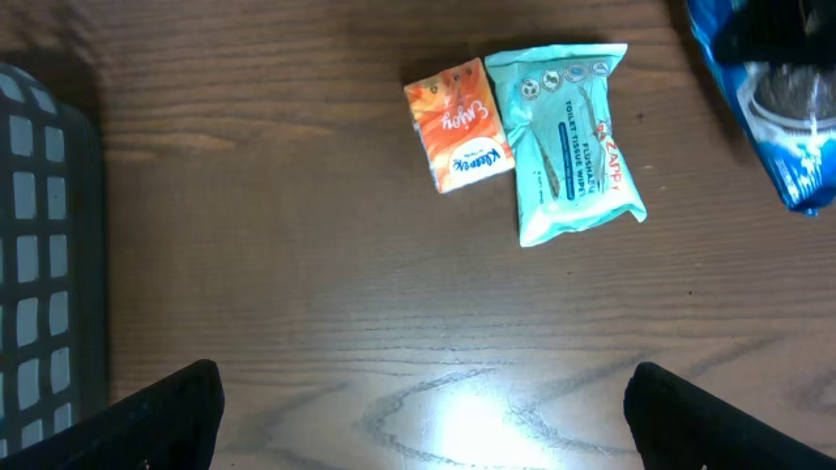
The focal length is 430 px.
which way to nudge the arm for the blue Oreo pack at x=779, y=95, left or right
right
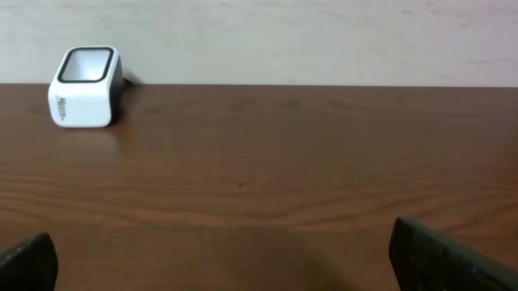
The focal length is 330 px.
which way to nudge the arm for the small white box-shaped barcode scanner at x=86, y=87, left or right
left
